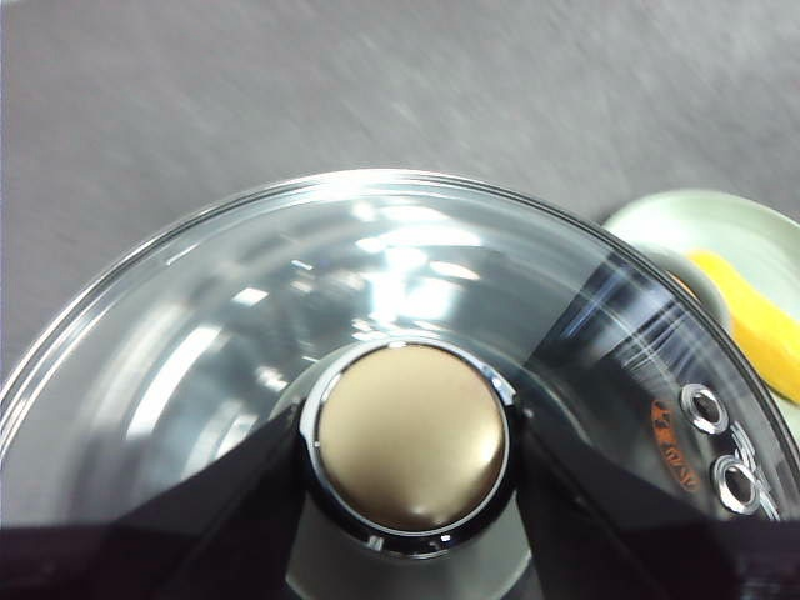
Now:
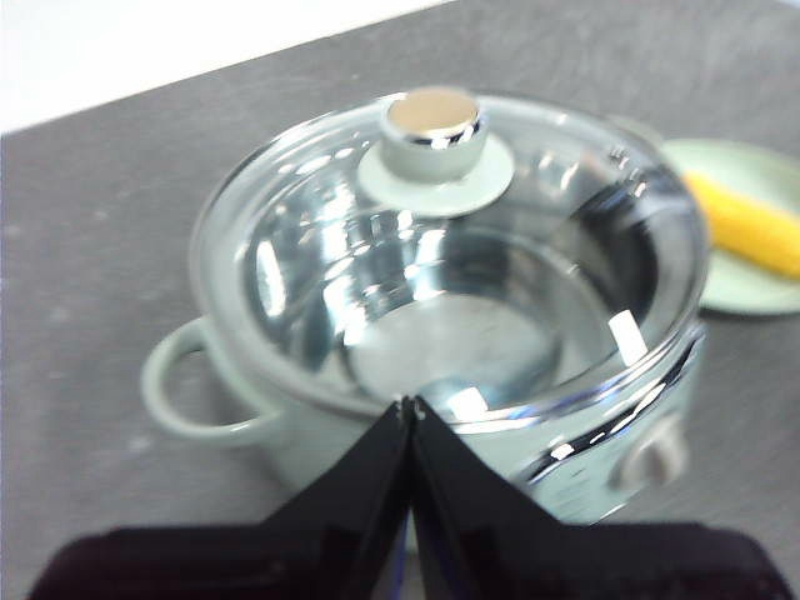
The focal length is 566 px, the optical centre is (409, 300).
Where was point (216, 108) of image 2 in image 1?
[110, 44]
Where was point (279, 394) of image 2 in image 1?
out of view
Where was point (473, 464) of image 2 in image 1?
on the gripper
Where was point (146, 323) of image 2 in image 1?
hidden
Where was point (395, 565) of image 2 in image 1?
on the gripper
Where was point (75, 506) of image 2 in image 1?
out of view
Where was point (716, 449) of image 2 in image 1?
out of view
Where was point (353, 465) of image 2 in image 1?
on the gripper
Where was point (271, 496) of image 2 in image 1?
out of view
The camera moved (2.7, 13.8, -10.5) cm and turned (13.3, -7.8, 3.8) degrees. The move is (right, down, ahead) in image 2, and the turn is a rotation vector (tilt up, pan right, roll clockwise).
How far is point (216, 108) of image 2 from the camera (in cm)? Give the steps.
Match in image 1: (110, 44)
Lens distortion: small
Without the rotation = (110, 44) rotated by (-13.3, 7.8, -3.8) degrees = (208, 215)
Parallax in y = 215 - 108 = 107 px
Pixels from centre = 215 - 300 = -85 px
Depth = (focal length * move down - pixels from centre * move ahead) / parallax = (566 * 13.8 - (-85) * (-10.5)) / 107 = (7810.8 - 892.5) / 107 = 6918.3 / 107 = 64.7 cm
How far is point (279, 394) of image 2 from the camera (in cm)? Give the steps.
Match in image 1: out of view, so can't triangulate
Depth: about 21.8 cm
